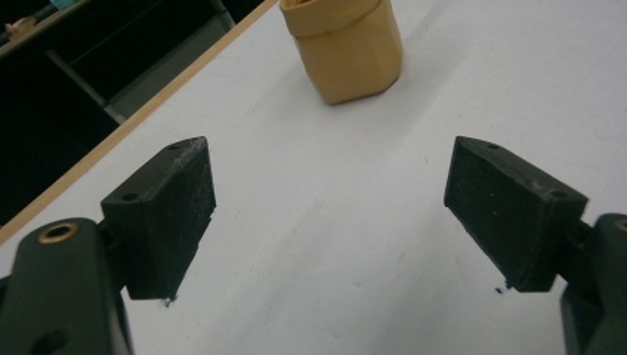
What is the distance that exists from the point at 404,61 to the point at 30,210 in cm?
40.9

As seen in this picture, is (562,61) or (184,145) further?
(562,61)

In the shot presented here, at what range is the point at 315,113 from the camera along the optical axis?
0.245 metres

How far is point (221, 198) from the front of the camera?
0.736 ft

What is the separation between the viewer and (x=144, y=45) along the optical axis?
1.485 metres

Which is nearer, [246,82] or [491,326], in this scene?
[491,326]

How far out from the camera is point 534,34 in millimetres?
207

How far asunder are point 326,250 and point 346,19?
13.2cm

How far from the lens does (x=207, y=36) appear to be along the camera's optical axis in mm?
1683

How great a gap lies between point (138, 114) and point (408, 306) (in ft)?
1.418

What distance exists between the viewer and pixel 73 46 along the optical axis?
50.76 inches

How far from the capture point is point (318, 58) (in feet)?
0.685

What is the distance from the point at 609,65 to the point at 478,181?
5.91 inches

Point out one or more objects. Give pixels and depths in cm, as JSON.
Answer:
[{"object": "cup", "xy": [348, 49], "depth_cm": 20.0}]

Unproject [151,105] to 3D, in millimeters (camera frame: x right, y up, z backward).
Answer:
(-220, 98, -436)

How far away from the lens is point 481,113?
0.599ft

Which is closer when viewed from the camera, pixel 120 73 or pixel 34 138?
pixel 34 138

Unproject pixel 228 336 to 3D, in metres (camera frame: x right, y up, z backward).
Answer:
(-0.041, -0.078, -0.156)
